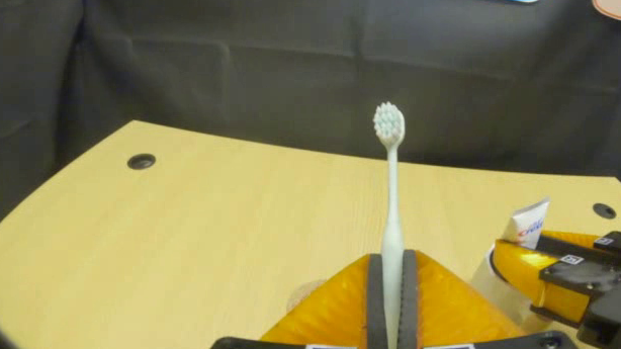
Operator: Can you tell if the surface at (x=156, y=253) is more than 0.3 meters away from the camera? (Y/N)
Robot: Y
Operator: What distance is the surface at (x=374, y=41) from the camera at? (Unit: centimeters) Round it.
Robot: approximately 66 centimeters
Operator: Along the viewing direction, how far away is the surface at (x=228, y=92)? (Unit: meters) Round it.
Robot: approximately 0.80 meters
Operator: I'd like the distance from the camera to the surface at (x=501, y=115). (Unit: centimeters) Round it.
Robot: approximately 69 centimeters
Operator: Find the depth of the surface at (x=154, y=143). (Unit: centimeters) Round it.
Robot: approximately 67 centimeters
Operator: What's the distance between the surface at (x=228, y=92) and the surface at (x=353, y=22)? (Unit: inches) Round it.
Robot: approximately 15 inches
